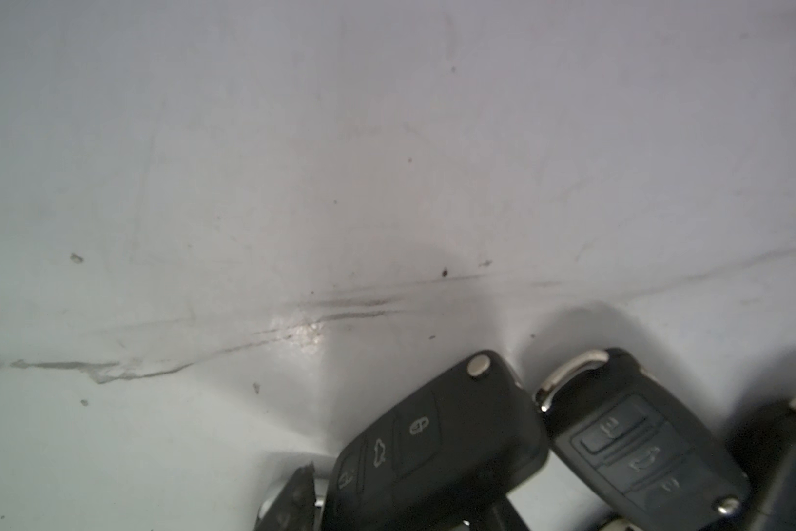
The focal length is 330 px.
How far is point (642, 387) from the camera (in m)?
0.084
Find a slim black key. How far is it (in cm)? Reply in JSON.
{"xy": [639, 447], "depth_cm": 8.8}
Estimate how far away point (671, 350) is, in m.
0.094
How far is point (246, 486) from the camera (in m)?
0.118
